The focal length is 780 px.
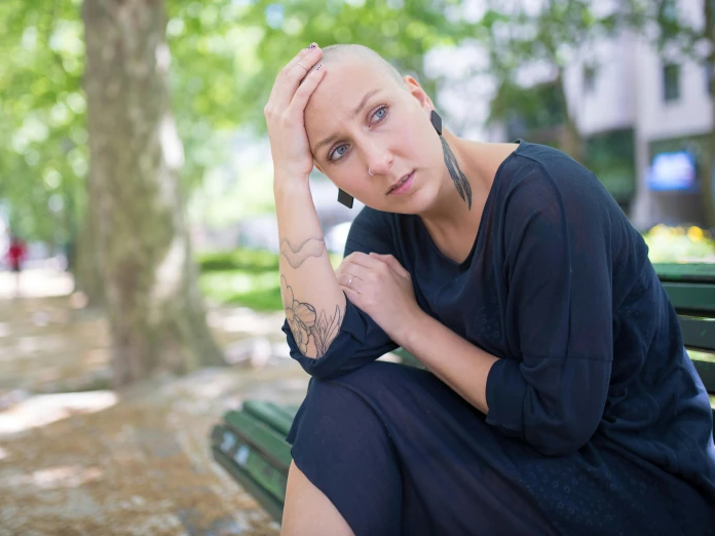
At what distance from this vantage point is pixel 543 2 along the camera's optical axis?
1743cm

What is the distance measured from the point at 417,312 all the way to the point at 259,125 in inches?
994

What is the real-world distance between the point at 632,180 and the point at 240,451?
30.6 m

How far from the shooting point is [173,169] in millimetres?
7245

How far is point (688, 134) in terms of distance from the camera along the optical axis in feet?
93.4

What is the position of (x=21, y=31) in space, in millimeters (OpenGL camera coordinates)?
(-6144, 4326, -14313)

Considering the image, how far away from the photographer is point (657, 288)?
1.92 meters

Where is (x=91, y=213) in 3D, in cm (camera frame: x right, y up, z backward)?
(-578, 120, -1702)

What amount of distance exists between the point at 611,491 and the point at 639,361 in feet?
1.02

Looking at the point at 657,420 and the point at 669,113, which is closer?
the point at 657,420

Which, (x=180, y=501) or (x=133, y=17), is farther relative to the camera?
(x=133, y=17)

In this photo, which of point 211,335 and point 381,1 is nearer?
point 211,335

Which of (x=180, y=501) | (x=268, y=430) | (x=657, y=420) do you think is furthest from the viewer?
(x=180, y=501)

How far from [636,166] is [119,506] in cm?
3053

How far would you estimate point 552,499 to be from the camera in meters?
1.73

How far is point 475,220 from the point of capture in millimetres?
1990

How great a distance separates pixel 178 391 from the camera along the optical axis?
21.4ft

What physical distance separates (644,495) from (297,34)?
47.8 ft

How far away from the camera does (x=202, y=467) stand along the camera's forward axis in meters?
4.49

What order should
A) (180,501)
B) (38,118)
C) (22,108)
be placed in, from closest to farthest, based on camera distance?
1. (180,501)
2. (22,108)
3. (38,118)

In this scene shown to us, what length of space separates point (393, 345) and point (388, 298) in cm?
14

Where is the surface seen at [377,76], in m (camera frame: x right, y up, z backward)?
(0.05, 0.49, -1.98)

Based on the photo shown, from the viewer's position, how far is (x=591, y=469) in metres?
1.75
